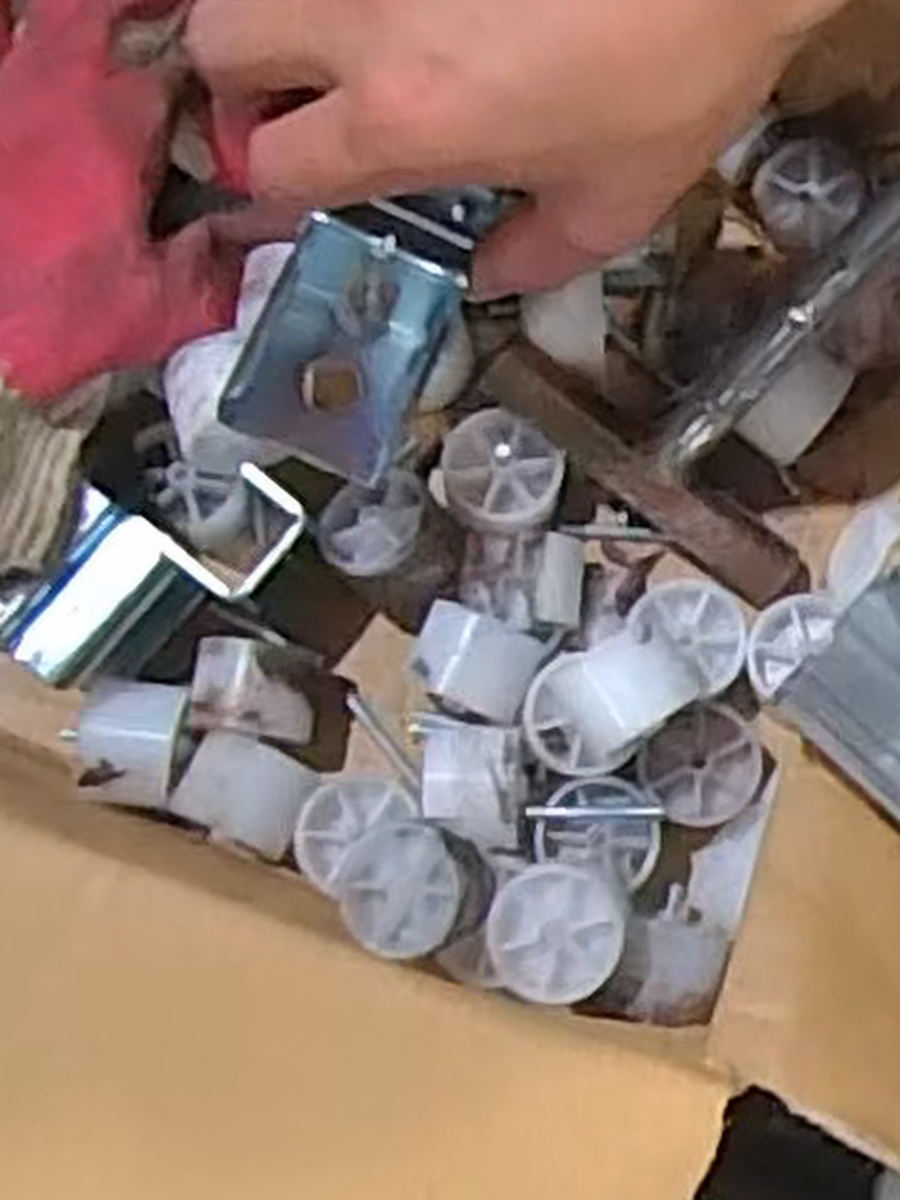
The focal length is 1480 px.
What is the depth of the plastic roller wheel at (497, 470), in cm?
43.2
